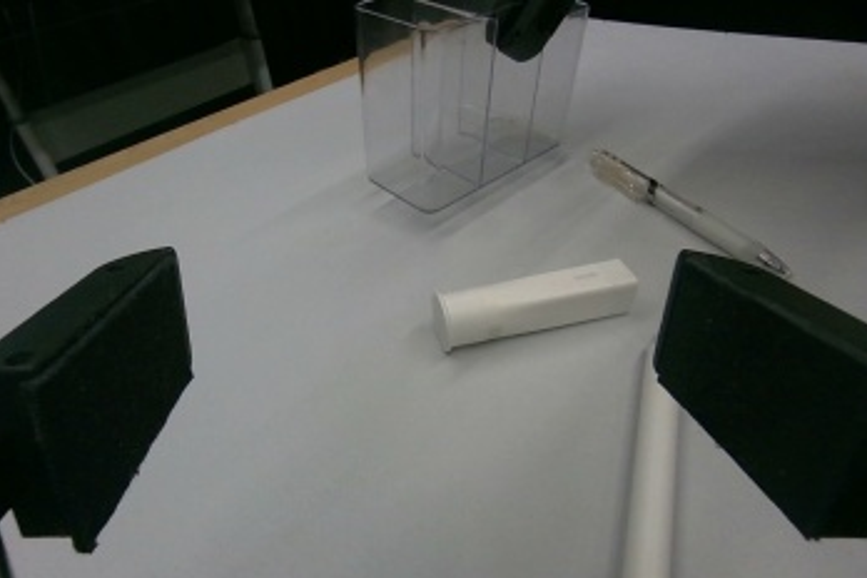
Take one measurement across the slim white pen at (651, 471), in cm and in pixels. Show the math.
Real size ≈ 1.4 cm
Endpoints: (633, 470), (676, 474)
Size in pixels = √((676 - 633)² + (474 - 470)²) = 43 px
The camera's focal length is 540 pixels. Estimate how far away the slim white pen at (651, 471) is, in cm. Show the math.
Distance = focal length × real size / size in pixels = 540 × 1.4 / 43 = 17.6 cm
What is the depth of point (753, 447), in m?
0.076
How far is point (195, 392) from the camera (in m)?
0.247
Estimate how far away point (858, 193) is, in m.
0.300
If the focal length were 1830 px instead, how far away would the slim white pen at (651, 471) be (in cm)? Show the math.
Distance = focal length × real size / size in pixels = 1830 × 1.4 / 43 = 59.6 cm
